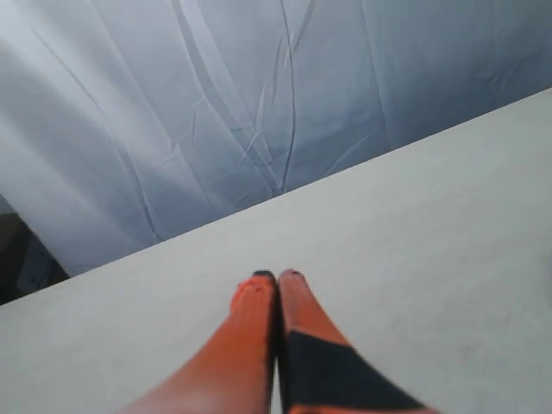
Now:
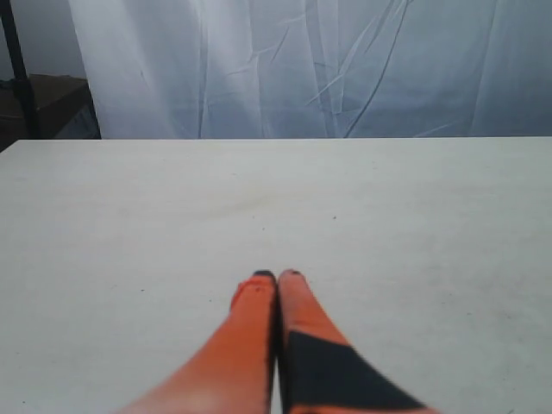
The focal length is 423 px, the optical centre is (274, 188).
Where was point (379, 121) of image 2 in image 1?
[307, 154]
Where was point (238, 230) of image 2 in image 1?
hidden
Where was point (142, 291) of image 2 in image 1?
out of view
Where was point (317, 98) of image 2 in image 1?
[246, 157]
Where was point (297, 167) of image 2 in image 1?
[252, 246]
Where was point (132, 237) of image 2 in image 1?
[132, 391]
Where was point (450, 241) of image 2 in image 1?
[399, 283]
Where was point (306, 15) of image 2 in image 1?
[207, 95]
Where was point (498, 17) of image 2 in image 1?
[373, 37]
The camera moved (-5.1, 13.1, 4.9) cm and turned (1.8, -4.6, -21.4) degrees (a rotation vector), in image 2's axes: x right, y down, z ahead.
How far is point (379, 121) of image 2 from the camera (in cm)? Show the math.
In image 1: (307, 154)
Lens distortion: small
Corrected for the turn = (307, 154) rotated by (-1.8, 4.6, 21.4) degrees = (348, 188)
Disparity in y = 188 - 121 = 67 px
Pixels from centre = 188 - 188 = 0 px
Depth = (focal length * move down - pixels from centre * move ahead) / disparity = (423 * 13.1 - 0 * 4.9) / 67 = (5541.3 - 0) / 67 = 5541.3 / 67 = 82.7 cm
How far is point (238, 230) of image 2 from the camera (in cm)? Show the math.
In image 1: hidden, so can't triangulate
Estimated depth: about 47.7 cm
